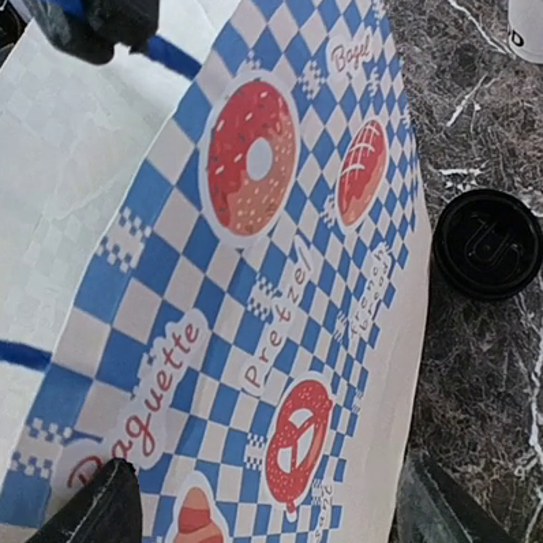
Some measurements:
Prompt: If something struck the loose black lid on its left as seen in the photo, would the loose black lid move toward the middle or the edge of the frame?
Response: the edge

Prompt: Suppose the picture were reflected as in a mirror. Where would the gripper sit relative to the loose black lid, left or right?
Response: right

